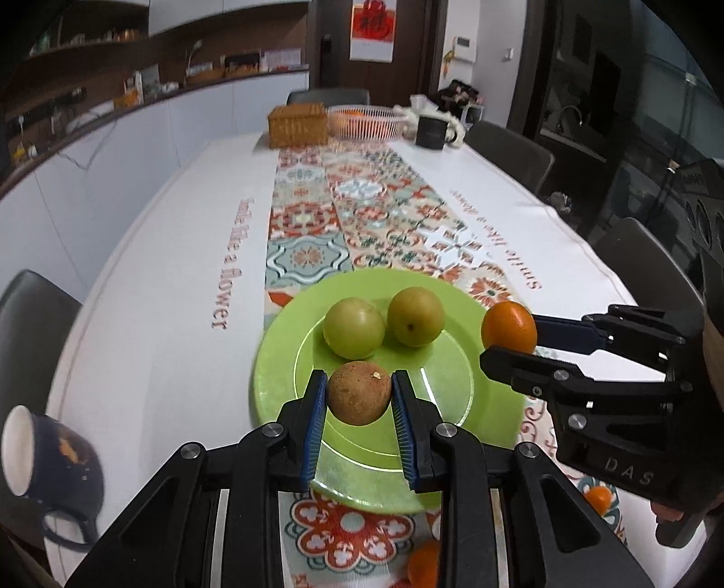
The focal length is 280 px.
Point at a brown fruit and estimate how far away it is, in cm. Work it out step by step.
Pixel: (359, 392)
Opposite edges: (327, 393), (390, 393)
Span in the image = 390 - 327 = 63 px
True span ≈ 2.4 cm
Depth = focal length * true span / span in the image = 280 * 2.4 / 63 = 10.7 cm
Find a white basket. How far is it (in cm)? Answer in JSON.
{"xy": [368, 120], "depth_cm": 63.8}
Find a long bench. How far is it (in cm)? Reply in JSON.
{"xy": [149, 281], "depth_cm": 28.2}
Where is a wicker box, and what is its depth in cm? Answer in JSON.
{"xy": [298, 124], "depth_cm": 57.9}
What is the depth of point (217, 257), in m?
0.31
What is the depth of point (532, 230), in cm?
41.2
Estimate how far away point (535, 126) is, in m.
1.23
